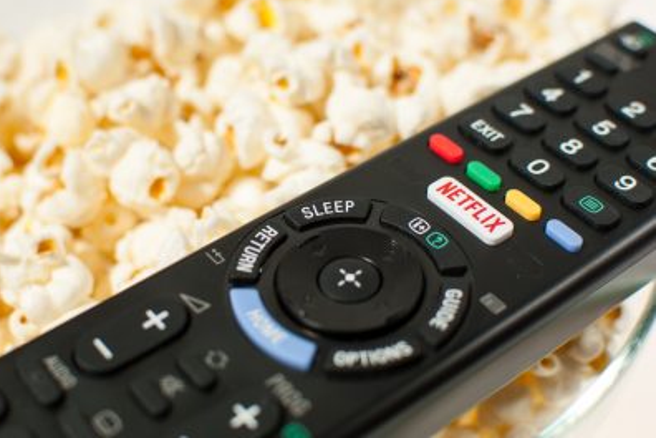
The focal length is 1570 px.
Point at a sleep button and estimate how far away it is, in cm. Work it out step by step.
Pixel: (327, 213)
Edge pixels: (285, 218), (370, 206)
Span in the image = sqrt((370 - 285)^2 + (218 - 206)^2) = 86 px
Actual span ≈ 1.4 cm
Distance from the camera = focal length * actual span / span in the image = 1570 * 1.4 / 86 = 25.6 cm
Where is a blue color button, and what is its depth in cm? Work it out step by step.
Pixel: (270, 330)
Edge pixels: (231, 294), (308, 367)
Span in the image = sqrt((308 - 231)^2 + (367 - 294)^2) = 106 px
Actual span ≈ 1.6 cm
Distance from the camera = focal length * actual span / span in the image = 1570 * 1.6 / 106 = 23.7 cm
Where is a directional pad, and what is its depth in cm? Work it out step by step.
Pixel: (350, 281)
Edge pixels: (275, 282), (423, 279)
Span in the image = sqrt((423 - 275)^2 + (282 - 279)^2) = 148 px
Actual span ≈ 2.3 cm
Distance from the camera = focal length * actual span / span in the image = 1570 * 2.3 / 148 = 24.4 cm
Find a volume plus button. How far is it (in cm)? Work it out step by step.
Pixel: (130, 335)
Edge pixels: (77, 362), (184, 309)
Span in the image = sqrt((184 - 77)^2 + (362 - 309)^2) = 119 px
Actual span ≈ 1.8 cm
Distance from the camera = focal length * actual span / span in the image = 1570 * 1.8 / 119 = 23.7 cm
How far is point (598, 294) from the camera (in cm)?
25.1
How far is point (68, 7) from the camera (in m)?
0.37
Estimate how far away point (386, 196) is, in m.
0.26
